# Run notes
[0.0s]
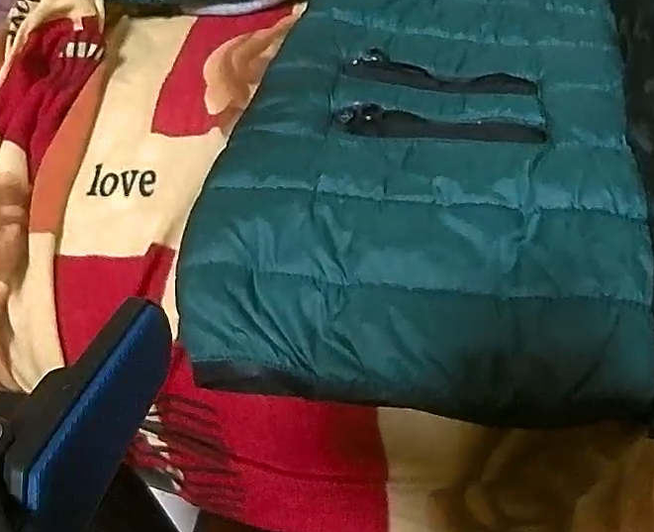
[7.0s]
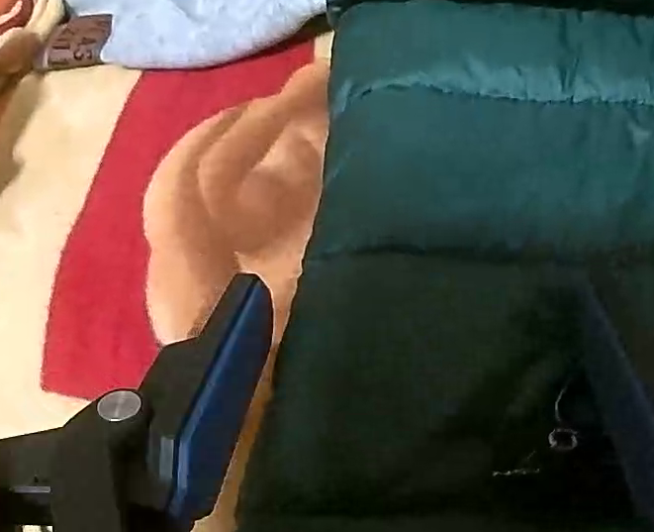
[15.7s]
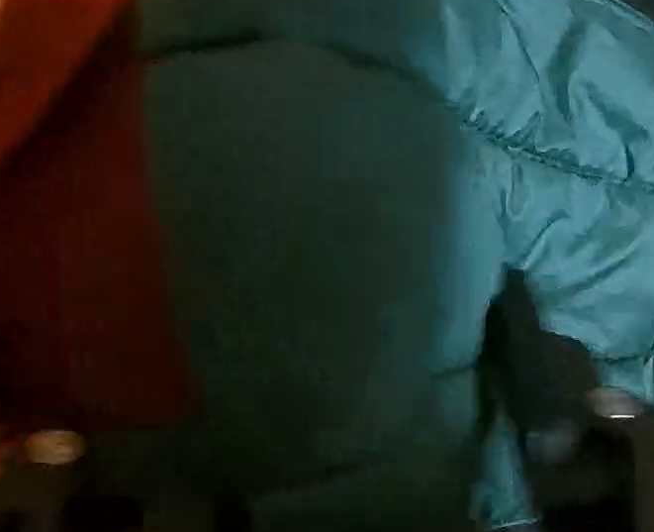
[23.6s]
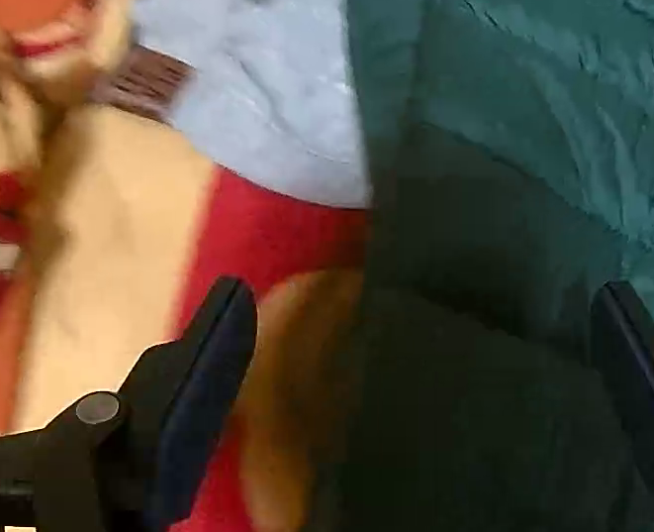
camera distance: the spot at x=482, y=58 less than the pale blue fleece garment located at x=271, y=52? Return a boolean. True
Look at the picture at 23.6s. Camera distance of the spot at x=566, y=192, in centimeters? 14.7 cm.
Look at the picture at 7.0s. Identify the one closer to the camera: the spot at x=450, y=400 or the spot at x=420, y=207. The spot at x=450, y=400.
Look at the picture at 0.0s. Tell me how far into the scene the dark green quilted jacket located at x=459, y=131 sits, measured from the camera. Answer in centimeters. 29.7 cm.
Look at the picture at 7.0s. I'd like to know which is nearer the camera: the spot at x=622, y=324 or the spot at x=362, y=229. The spot at x=622, y=324.
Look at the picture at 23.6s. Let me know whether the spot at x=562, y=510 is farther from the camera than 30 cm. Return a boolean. False
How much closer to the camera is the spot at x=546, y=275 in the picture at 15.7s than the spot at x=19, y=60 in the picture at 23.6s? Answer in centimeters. 12.0 cm.
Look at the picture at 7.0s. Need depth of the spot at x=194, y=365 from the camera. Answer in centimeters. 9.5 cm.
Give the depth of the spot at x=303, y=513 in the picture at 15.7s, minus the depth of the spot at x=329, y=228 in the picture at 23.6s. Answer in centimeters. -17.7 cm.
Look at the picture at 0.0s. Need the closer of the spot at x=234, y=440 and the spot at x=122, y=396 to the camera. The spot at x=122, y=396.
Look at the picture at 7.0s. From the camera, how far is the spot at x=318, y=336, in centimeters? 11.6 cm.
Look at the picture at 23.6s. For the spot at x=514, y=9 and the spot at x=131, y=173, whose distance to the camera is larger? The spot at x=131, y=173.
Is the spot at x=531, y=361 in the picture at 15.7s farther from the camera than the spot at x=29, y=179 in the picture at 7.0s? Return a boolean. False
